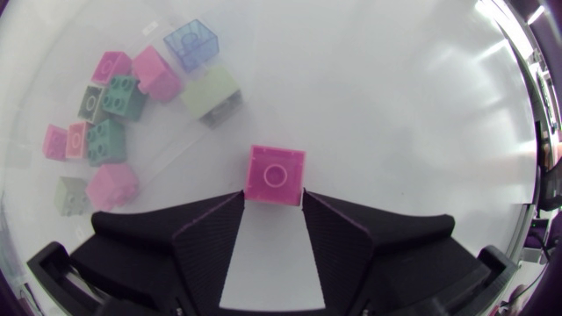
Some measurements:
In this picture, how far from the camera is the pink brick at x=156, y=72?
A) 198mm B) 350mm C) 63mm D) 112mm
D
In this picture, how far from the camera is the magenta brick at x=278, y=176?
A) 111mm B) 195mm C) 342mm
A
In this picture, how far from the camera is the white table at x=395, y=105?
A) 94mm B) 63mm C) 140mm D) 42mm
C
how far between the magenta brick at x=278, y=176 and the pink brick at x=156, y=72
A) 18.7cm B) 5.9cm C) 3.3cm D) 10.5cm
D
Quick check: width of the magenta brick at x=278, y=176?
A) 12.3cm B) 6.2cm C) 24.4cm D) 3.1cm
D
